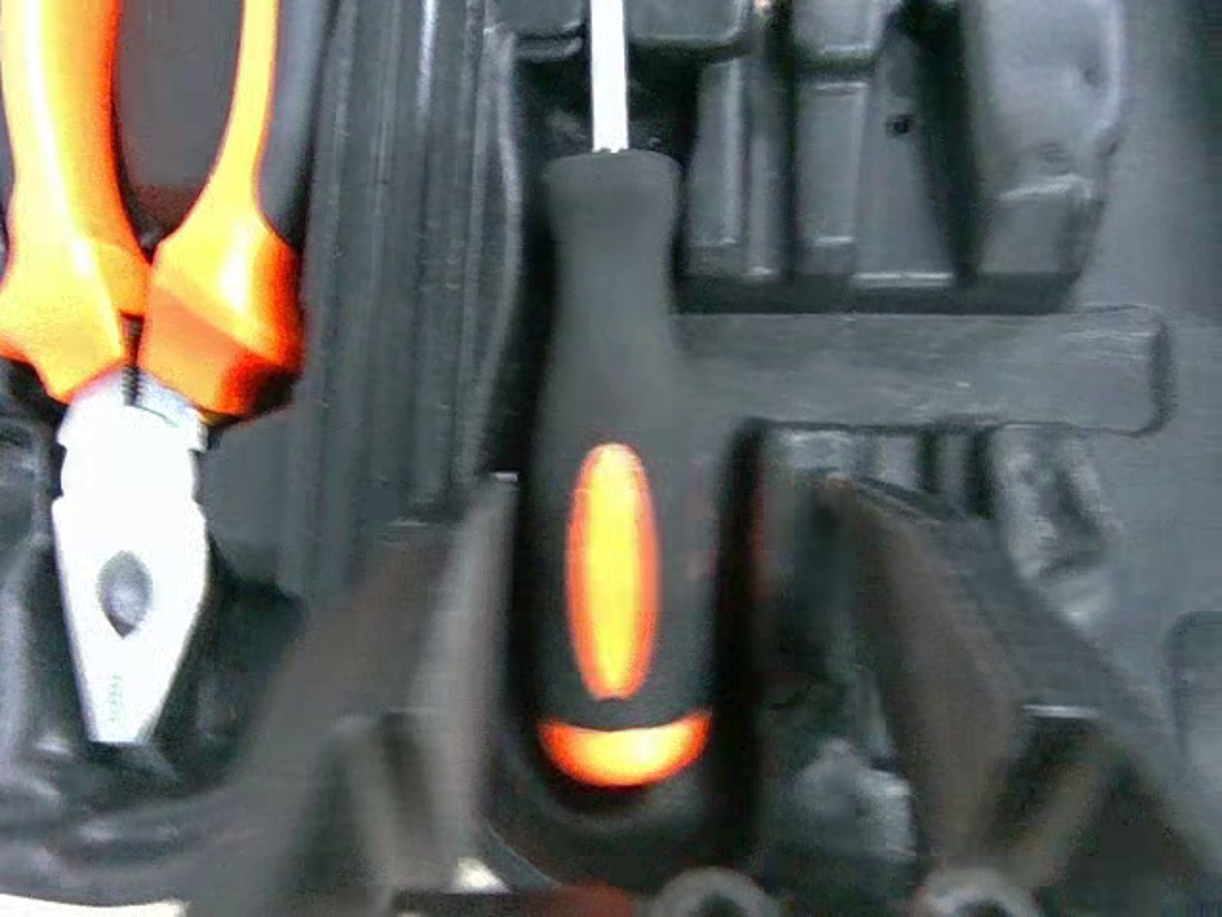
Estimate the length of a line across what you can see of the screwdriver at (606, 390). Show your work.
Physical span ≈ 8.2 cm
Endpoints: (592, 152), (631, 785)
Span in the image = √((631 - 592)² + (785 - 152)²) = 634 px
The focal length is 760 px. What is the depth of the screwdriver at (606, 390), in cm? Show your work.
Depth = focal length · physical span / span in the image = 760 · 8.2 / 634 = 9.8 cm
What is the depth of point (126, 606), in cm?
9.8
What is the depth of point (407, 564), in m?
0.085
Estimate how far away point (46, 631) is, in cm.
10.0
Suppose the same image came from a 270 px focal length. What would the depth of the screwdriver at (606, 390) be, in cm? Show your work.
Depth = focal length · physical span / span in the image = 270 · 8.2 / 634 = 3.5 cm
